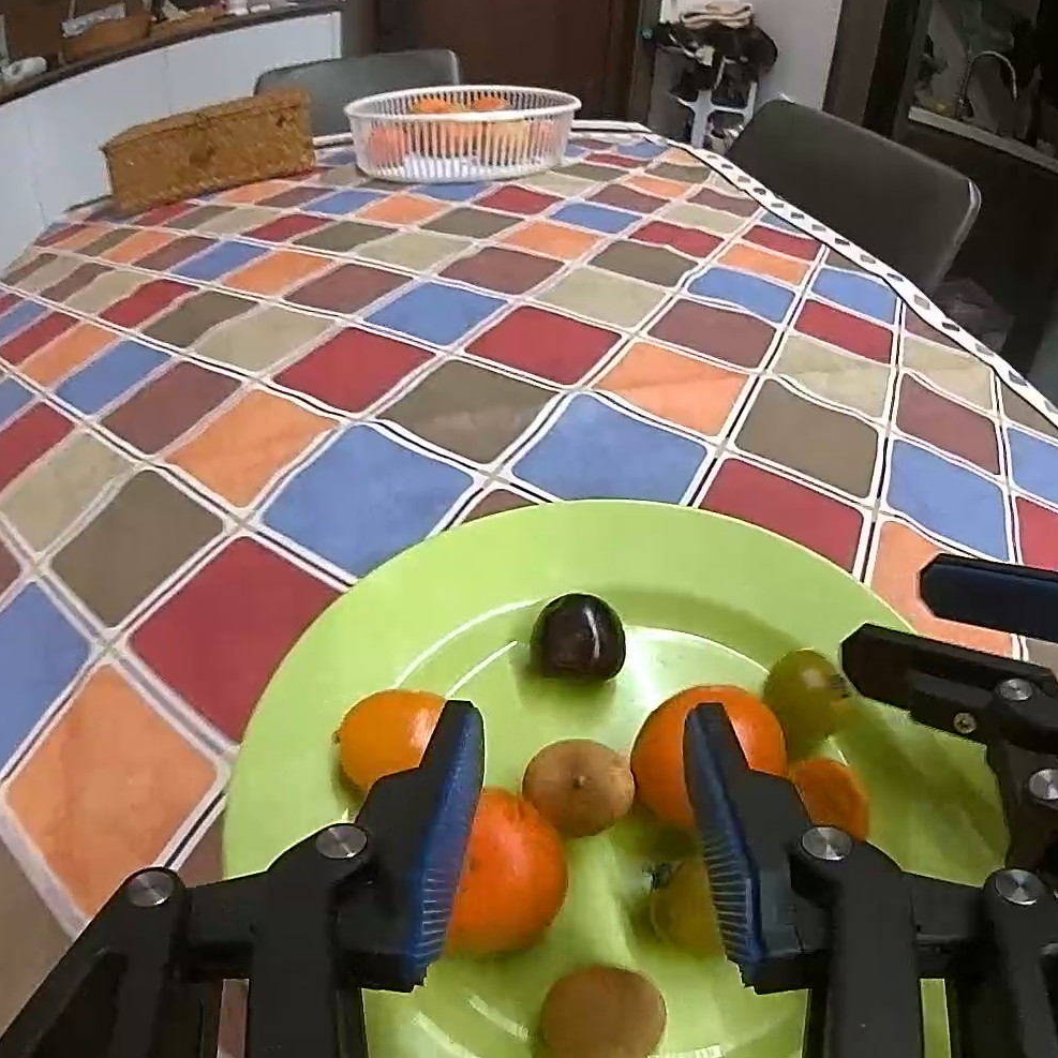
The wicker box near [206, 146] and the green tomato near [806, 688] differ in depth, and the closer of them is the green tomato.
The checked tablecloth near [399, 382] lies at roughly 31.2 cm from the camera.
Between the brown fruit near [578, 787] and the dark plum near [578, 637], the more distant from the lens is the dark plum.
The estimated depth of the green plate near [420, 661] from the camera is 19.0 cm.
